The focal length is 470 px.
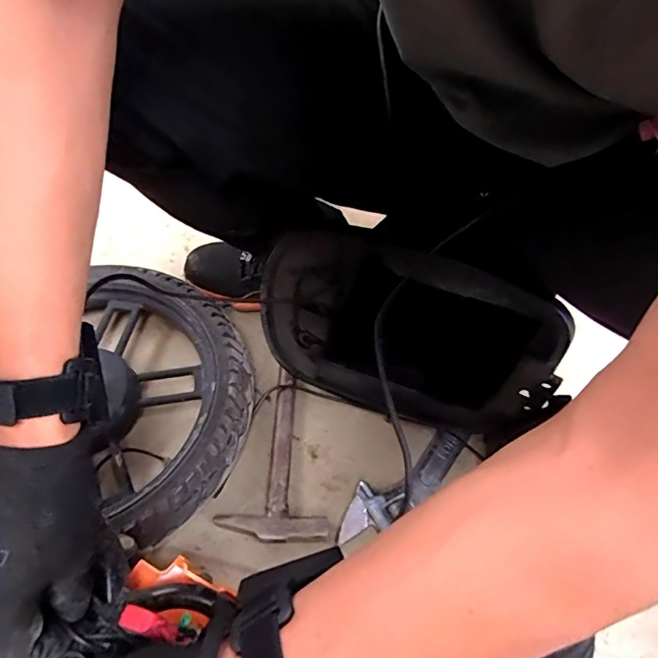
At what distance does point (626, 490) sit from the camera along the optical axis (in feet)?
0.569

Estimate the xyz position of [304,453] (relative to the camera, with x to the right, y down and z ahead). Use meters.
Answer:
(-0.029, 0.149, 0.565)

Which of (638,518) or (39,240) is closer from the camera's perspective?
(638,518)

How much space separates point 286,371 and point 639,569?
472 millimetres

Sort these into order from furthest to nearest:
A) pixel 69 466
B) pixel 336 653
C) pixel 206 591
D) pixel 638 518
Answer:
pixel 206 591 > pixel 69 466 > pixel 336 653 > pixel 638 518

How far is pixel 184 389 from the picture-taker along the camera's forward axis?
596mm

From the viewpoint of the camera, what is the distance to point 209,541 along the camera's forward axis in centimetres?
50.4

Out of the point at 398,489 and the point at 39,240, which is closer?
the point at 39,240

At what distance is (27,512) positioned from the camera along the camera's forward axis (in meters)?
0.242

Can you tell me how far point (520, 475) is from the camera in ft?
0.678

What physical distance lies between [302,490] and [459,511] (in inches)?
14.18

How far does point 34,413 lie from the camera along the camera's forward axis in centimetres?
24.2

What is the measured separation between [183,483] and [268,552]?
4.58 inches

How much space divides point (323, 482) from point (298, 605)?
320mm

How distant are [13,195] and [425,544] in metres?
0.245

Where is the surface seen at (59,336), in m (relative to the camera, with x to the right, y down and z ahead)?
(-0.142, 0.004, 0.249)

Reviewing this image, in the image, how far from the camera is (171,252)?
2.392 feet

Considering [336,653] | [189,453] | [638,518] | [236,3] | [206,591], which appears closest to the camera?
[638,518]

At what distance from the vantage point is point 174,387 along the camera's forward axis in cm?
59.8

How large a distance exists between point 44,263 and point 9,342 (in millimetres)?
43

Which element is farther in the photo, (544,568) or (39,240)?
(39,240)

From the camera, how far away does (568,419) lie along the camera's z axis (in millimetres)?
209

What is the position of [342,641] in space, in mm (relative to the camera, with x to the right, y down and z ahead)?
(6, 135, 204)
